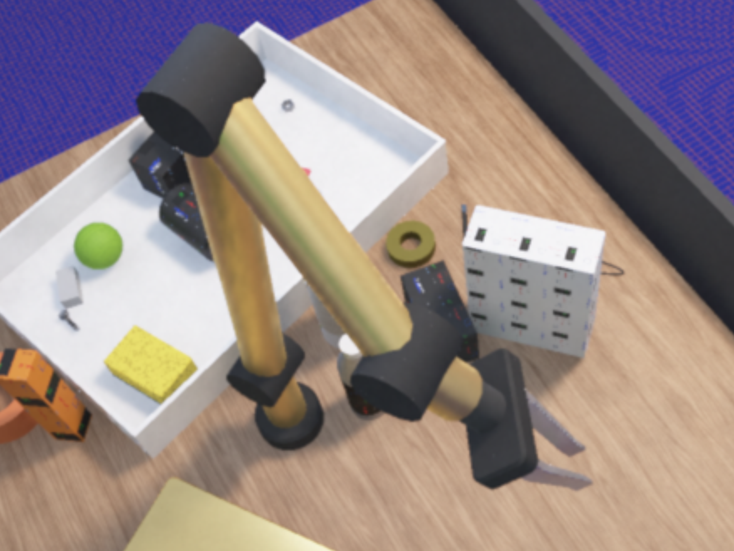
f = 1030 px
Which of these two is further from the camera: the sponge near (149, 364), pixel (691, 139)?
Pixel (691, 139)
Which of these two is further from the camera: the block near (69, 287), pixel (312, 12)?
Pixel (312, 12)
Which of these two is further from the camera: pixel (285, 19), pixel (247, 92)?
Pixel (285, 19)
